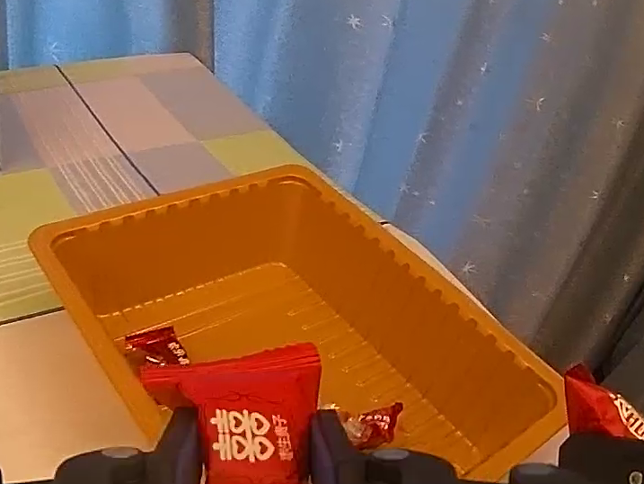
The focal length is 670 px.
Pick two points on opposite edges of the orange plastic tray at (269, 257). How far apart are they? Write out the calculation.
Actual span ~ 26.7 cm
Edges: (51, 281), (513, 337)
Span in the image = sqrt((513 - 51)**2 + (337 - 281)**2) = 465 px
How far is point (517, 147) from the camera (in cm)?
109.7
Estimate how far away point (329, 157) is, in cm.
99.5
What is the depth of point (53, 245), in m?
0.39
